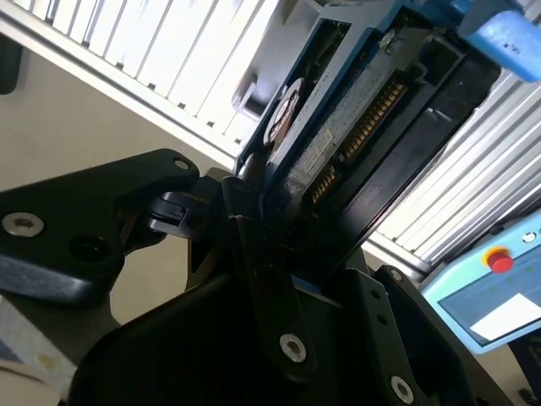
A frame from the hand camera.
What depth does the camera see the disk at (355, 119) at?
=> 103 millimetres, roughly.
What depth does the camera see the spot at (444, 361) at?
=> 91 millimetres, roughly.
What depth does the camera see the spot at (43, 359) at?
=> 58 millimetres, roughly.
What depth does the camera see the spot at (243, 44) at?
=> 368 millimetres, roughly.
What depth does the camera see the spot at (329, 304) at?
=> 96 millimetres, roughly.
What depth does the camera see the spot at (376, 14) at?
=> 110 millimetres, roughly.
